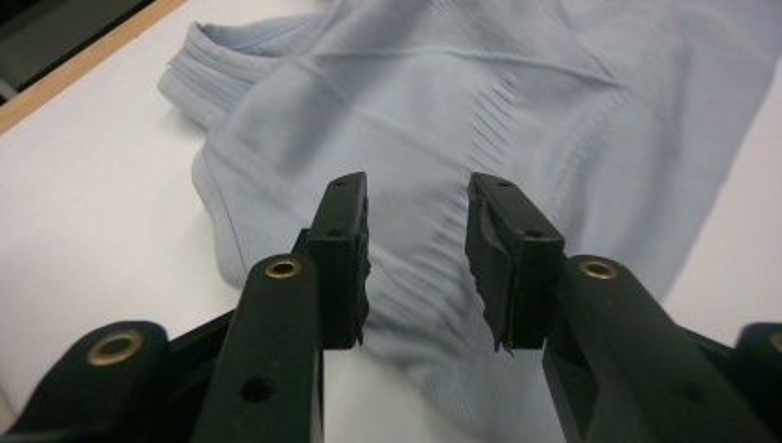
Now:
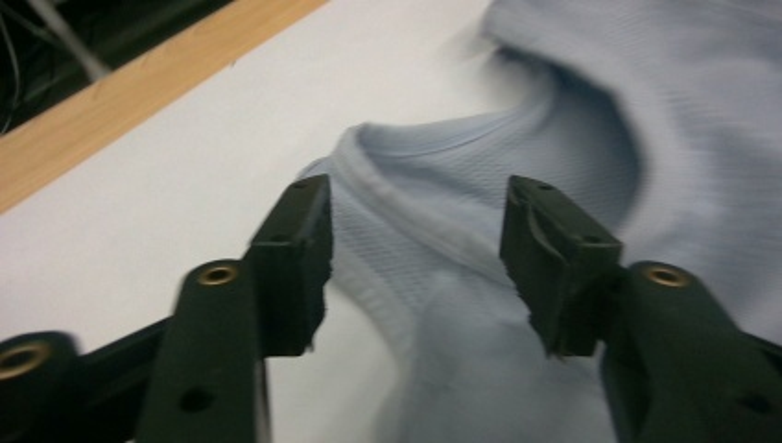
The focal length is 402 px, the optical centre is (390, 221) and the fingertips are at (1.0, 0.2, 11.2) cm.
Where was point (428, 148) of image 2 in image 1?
[265, 34]
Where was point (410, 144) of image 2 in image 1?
[248, 37]
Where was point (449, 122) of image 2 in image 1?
[271, 20]
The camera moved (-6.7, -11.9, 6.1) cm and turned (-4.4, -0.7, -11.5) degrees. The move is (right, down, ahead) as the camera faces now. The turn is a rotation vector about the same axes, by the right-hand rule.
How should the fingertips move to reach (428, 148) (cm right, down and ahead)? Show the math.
In image 1: (265, 34)
Lens distortion: small
Corrected for the turn = (265, 34) rotated by (4.4, 0.7, 11.5) degrees = (310, -26)
Shift in y = -26 - 148 = -174 px
Pixels from centre = -26 - 221 = -247 px
Depth = (focal length * move down - pixels from centre * move ahead) / shift = (402 * (-11.9) - (-247) * 6.1) / (-174) = (-4783.8 - (-1506.7)) / (-174) = -3277.1 / (-174) = 18.8 cm
Right of the camera = (x - centre x) * depth / focal length = (428 - 390) * 18.8 / 402 = 1.8 cm
Down from the camera = (y - centre y) * depth / focal length = (148 - 221) * 18.8 / 402 = -3.4 cm
Offset = (right, down, depth) - fingertips = (1.8, -3.4, 18.8) - (1.0, 0.2, 11.2) = (0.8, -3.6, 7.6) cm
Between the fingers? no
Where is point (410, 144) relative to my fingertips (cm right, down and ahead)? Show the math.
In image 1: (248, 37)
Lens distortion: small
Corrected for the turn = (248, 37) rotated by (4.4, 0.7, 11.5) degrees = (292, -26)
Shift in y = -26 - 144 = -170 px
Pixels from centre = -26 - 221 = -247 px
Depth = (focal length * move down - pixels from centre * move ahead) / shift = (402 * (-11.9) - (-247) * 6.1) / (-170) = (-4783.8 - (-1506.7)) / (-170) = -3277.1 / (-170) = 19.3 cm
Right of the camera = (x - centre x) * depth / focal length = (410 - 390) * 19.3 / 402 = 1.0 cm
Down from the camera = (y - centre y) * depth / focal length = (144 - 221) * 19.3 / 402 = -3.7 cm
Offset = (right, down, depth) - fingertips = (1.0, -3.7, 19.3) - (1.0, 0.2, 11.2) = (0.0, -3.9, 8.1) cm
Between the fingers? no
